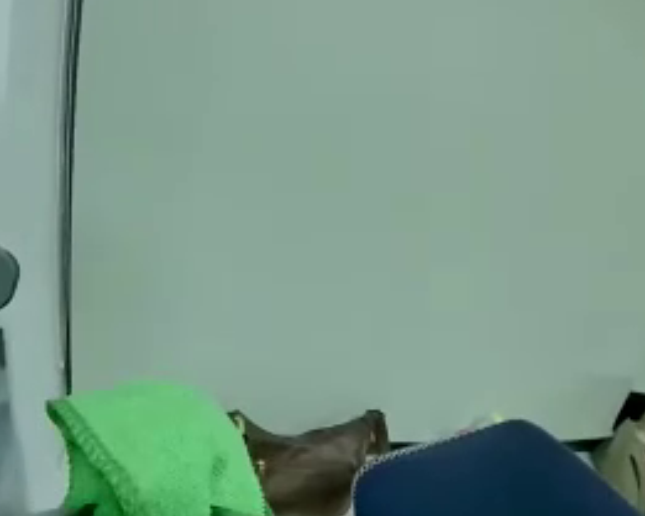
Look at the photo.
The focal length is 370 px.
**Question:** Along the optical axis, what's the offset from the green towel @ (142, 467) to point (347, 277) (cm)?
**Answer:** 71.0

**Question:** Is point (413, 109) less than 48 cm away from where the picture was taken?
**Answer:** no

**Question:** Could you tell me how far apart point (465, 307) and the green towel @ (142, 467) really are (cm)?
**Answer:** 89.8

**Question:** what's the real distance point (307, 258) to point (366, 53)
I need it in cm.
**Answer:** 41.0

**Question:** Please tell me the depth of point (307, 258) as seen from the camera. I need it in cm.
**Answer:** 75.3

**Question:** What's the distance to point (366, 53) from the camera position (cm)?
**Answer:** 73.0

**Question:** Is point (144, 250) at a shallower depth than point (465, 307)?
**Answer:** yes

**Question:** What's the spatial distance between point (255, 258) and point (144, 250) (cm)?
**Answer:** 21.4

